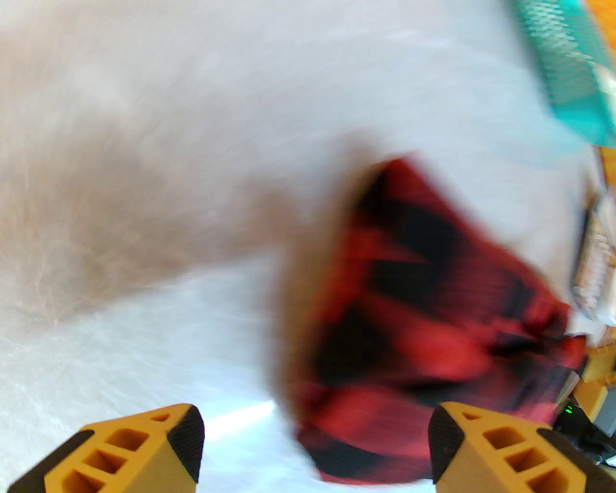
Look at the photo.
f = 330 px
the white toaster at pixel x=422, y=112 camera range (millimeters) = not found
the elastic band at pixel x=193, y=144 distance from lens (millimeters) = not in the image
